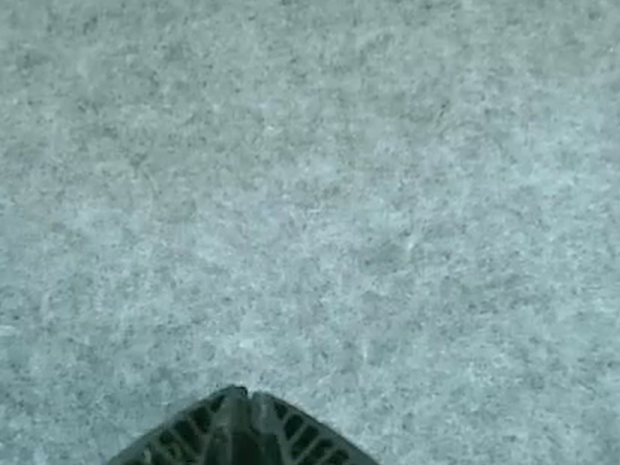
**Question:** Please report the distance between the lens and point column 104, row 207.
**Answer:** It's roughly 190 millimeters from the lens.

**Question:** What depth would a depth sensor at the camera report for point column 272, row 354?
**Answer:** About 171 millimeters from the camera.

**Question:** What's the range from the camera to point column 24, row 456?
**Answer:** Point column 24, row 456 sits about 164 millimeters away.

